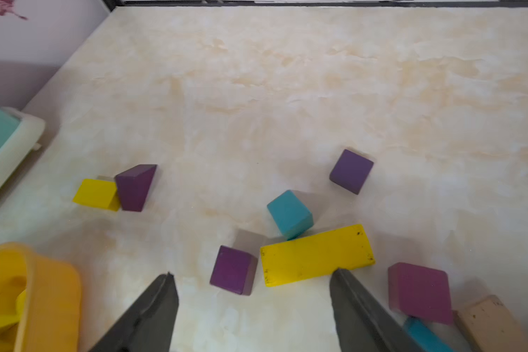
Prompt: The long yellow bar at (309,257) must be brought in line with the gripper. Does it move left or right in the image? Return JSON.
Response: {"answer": "left"}

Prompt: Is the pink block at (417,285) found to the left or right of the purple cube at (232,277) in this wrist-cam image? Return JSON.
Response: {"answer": "right"}

